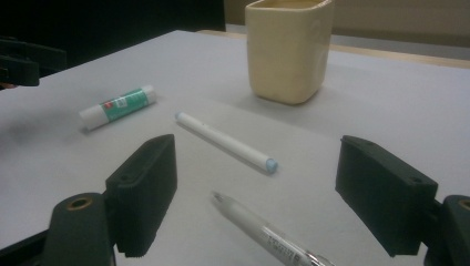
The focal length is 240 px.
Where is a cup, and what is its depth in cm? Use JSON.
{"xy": [287, 24], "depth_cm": 25.0}
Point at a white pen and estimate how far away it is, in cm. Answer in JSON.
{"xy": [232, 210], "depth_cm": 18.8}
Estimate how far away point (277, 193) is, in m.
0.200
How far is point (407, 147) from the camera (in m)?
0.228
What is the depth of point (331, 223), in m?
0.174
